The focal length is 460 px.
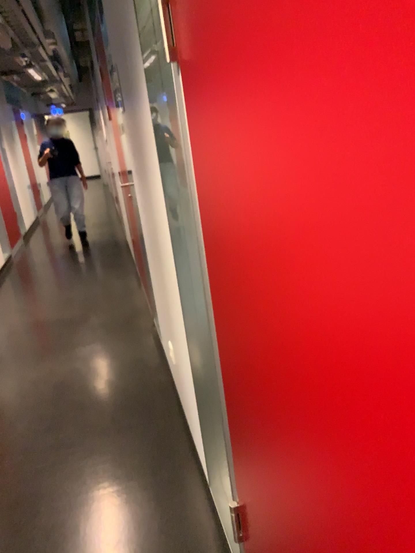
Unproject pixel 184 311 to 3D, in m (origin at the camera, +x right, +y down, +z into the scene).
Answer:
(-0.08, 0.14, 1.61)

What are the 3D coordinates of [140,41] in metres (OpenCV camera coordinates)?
(-0.19, -0.65, 1.32)

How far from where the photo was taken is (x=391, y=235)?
1.00 feet

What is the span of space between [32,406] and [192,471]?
1.14 meters

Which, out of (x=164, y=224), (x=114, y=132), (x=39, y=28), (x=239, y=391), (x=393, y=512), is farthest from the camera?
(x=114, y=132)

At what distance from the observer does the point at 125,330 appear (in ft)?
11.4

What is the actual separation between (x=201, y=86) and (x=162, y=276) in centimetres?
146

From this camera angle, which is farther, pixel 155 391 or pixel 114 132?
pixel 114 132

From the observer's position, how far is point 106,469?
206cm

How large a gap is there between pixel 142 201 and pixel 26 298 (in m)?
2.97

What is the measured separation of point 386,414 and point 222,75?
18.0 inches

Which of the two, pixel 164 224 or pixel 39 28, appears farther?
pixel 39 28

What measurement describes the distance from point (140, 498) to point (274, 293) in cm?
160

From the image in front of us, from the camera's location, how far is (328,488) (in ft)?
1.69

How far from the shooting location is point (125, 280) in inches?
187

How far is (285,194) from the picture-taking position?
0.48 metres

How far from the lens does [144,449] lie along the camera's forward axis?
2.14 metres

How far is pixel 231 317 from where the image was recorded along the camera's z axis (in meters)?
0.84

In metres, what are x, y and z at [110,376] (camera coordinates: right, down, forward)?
(-0.59, 0.64, 2.83)

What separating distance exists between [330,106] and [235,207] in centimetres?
32

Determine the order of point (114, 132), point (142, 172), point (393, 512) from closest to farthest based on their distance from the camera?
point (393, 512)
point (142, 172)
point (114, 132)

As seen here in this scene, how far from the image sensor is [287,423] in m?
0.62

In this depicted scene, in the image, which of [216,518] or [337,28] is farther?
[216,518]
